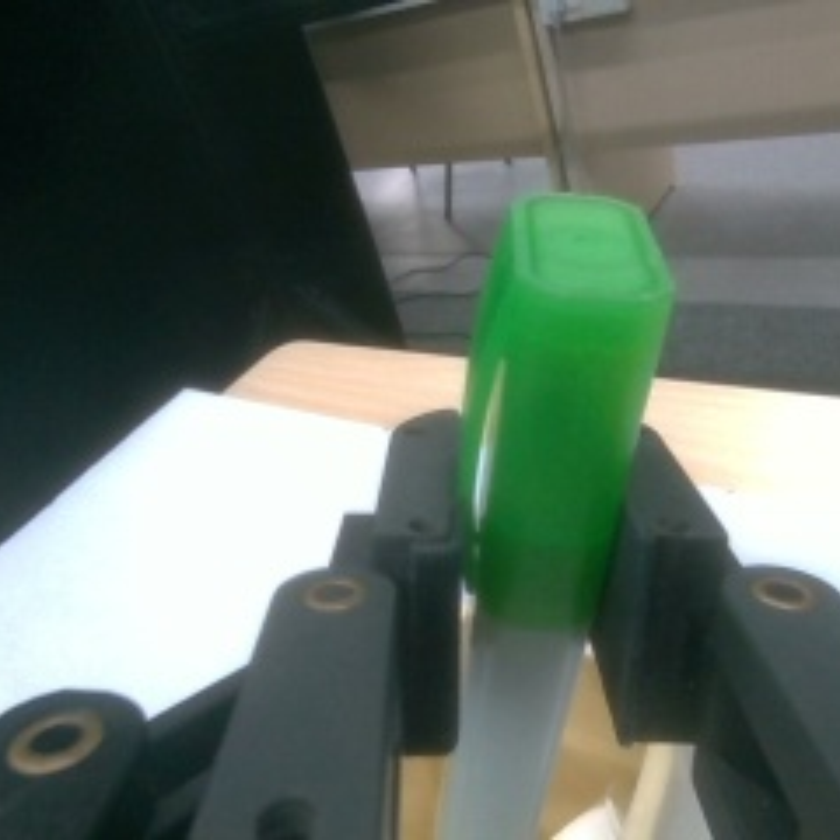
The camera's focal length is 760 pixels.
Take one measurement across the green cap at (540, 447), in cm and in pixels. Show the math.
Actual size: about 4.8 cm
Endpoints: (500, 615), (601, 200)
Size in pixels = sqrt((601 - 500)^2 + (615 - 200)^2) = 427 px
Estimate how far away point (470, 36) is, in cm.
160.1
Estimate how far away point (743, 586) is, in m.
0.072
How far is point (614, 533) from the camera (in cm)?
8.3
